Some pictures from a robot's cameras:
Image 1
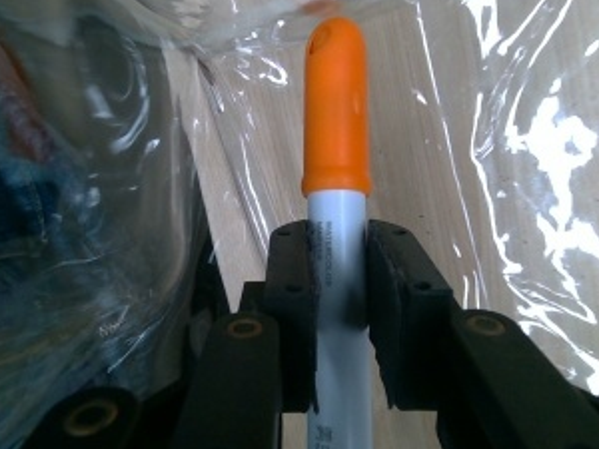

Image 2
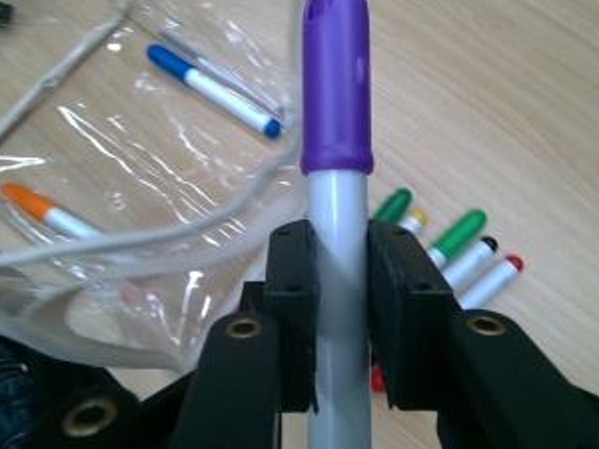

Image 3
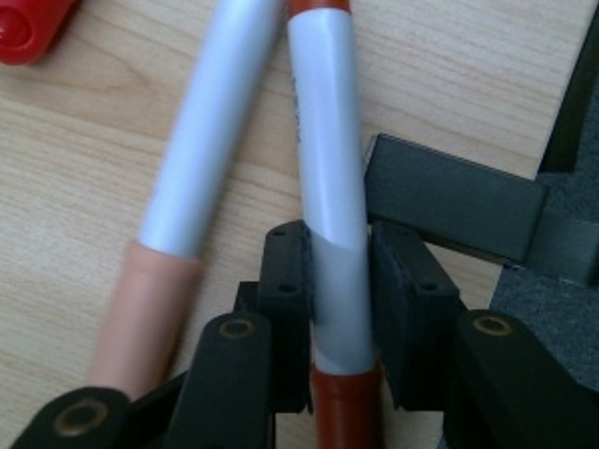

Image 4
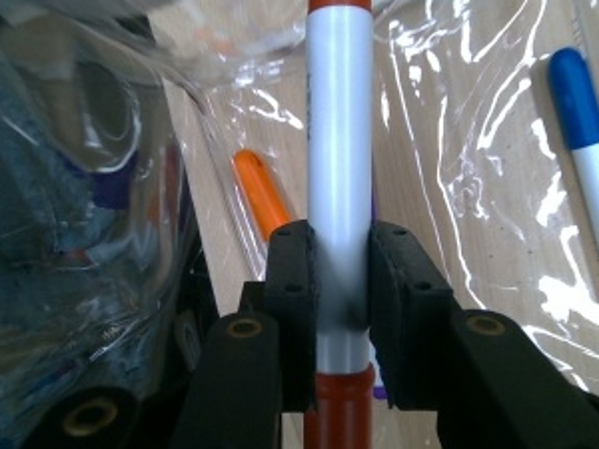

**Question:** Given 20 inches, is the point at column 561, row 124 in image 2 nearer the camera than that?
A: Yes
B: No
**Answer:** A

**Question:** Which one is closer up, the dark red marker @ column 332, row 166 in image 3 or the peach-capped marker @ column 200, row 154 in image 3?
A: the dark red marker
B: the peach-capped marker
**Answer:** A

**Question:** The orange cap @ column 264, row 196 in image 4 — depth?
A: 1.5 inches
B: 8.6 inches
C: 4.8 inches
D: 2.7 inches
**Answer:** B

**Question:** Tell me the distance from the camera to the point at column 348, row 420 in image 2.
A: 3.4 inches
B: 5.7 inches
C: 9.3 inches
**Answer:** A

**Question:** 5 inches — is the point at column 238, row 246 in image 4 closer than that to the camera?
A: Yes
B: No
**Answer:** B

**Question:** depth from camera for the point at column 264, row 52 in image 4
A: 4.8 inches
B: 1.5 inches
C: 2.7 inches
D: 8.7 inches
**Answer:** D

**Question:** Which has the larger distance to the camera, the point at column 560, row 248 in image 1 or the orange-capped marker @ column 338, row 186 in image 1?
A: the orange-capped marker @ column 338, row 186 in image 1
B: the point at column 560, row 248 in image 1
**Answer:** B

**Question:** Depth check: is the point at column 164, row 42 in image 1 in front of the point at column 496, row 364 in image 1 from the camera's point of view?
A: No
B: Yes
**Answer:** A

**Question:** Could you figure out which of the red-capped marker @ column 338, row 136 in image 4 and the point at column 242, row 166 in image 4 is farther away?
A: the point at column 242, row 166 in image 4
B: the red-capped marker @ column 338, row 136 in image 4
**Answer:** A

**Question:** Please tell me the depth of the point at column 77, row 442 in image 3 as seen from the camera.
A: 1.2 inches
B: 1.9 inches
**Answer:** B

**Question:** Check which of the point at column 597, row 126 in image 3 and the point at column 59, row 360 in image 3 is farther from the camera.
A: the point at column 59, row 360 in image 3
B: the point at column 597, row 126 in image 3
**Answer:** B

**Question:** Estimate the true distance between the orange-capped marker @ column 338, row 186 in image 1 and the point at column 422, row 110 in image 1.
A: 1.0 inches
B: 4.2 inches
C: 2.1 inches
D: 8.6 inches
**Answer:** B

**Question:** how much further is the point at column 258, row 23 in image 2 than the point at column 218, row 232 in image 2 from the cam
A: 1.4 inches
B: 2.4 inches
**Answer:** B

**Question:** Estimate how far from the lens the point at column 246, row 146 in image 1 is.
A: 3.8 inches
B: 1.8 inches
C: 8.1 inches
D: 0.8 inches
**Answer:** C

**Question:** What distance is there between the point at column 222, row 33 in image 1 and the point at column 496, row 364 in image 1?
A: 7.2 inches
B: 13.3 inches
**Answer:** A

